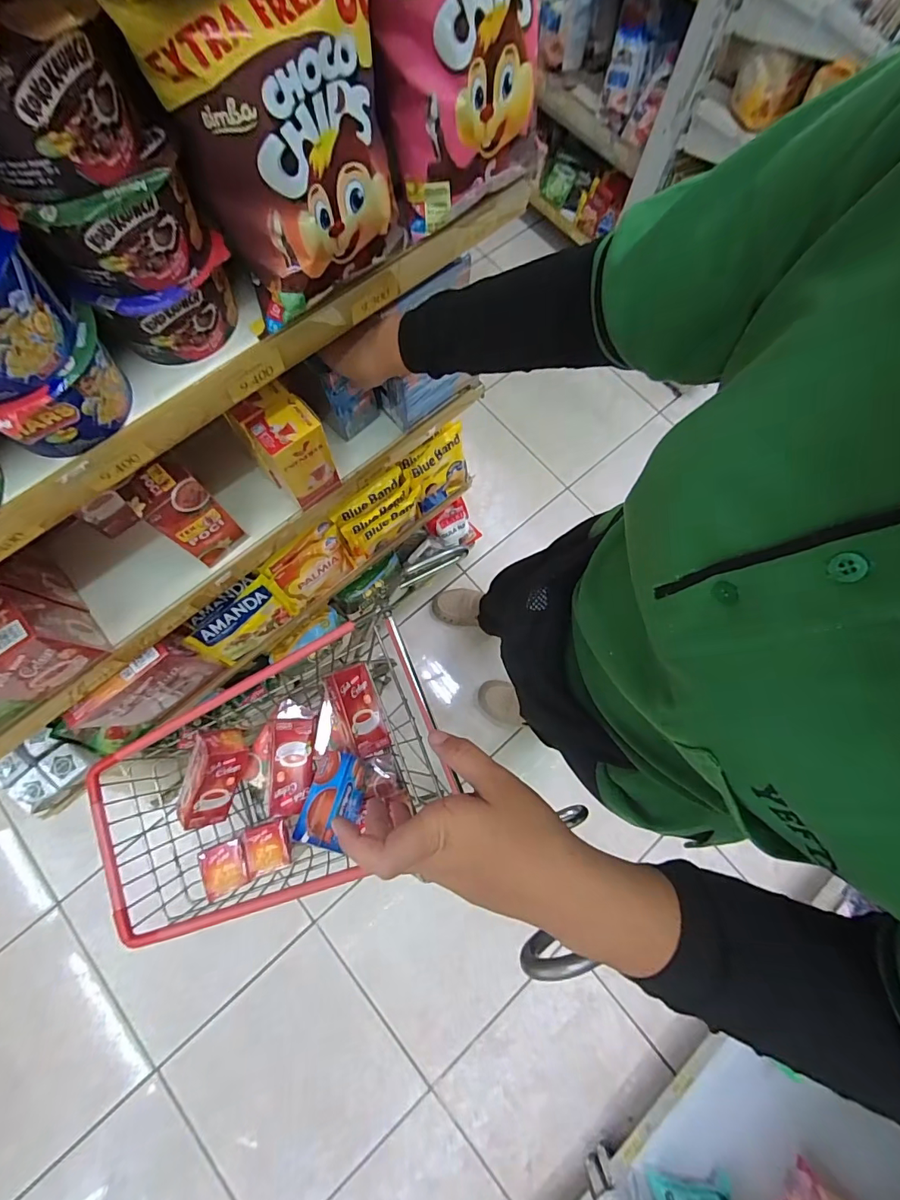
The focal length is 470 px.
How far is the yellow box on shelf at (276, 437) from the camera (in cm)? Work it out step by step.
Edge pixels: (254, 392), (327, 494)
Physical size: about 14.4 cm
Apparent size = sqrt((327 - 254)^2 + (494 - 392)^2) = 125 px
Depth = focal length * physical size / apparent size = 470 * 14.4 / 125 = 54.1 cm
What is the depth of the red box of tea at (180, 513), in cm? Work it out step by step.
Edge pixels: (139, 470), (219, 560)
Physical size: about 13.2 cm
Apparent size = sqrt((219 - 139)^2 + (560 - 470)^2) = 120 px
Depth = focal length * physical size / apparent size = 470 * 13.2 / 120 = 51.7 cm
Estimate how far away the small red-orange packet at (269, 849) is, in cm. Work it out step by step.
Edge pixels: (260, 825), (274, 872)
Physical size: about 6.9 cm
Apparent size = sqrt((274 - 260)^2 + (872 - 825)^2) = 49 px
Depth = focal length * physical size / apparent size = 470 * 6.9 / 49 = 66.2 cm
